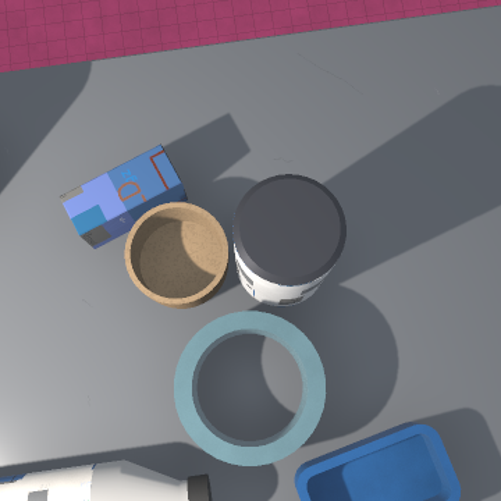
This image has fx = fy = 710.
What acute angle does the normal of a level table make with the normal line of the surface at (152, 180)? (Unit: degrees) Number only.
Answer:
0
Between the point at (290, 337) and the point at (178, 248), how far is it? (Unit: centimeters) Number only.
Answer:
11
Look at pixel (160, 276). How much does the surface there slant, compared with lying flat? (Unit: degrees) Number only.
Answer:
0
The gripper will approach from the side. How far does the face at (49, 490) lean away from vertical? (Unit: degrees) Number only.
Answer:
47
